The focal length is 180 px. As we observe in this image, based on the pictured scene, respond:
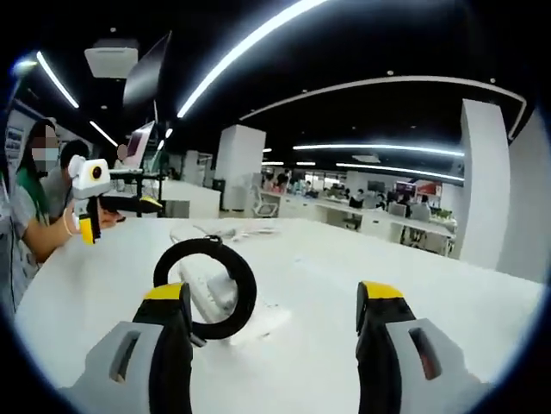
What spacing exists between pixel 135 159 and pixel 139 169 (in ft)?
0.324

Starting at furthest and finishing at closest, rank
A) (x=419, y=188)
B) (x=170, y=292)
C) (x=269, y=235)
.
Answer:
1. (x=419, y=188)
2. (x=269, y=235)
3. (x=170, y=292)

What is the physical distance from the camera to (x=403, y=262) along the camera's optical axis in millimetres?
469

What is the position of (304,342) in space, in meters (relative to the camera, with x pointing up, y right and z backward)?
(-0.166, 0.036, -0.173)

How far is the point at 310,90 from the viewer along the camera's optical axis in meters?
2.727

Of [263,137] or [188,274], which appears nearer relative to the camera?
[188,274]

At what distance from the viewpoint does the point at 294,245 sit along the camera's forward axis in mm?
572

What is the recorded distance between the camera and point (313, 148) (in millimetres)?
5040

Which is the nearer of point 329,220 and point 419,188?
point 329,220

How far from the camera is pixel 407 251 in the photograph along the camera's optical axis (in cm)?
59.5

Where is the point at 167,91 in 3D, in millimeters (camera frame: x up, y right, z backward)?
(2545, -2380, -2934)

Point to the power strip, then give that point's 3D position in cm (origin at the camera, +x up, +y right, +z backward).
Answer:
(202,290), at (-11.8, -10.1, -22.2)

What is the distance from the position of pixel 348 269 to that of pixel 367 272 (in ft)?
0.172

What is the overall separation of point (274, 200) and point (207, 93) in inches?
111.09

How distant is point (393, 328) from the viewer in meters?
0.053

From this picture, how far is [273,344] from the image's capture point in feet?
0.551

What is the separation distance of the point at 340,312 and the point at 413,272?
0.328 metres

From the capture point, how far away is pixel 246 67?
7.809ft
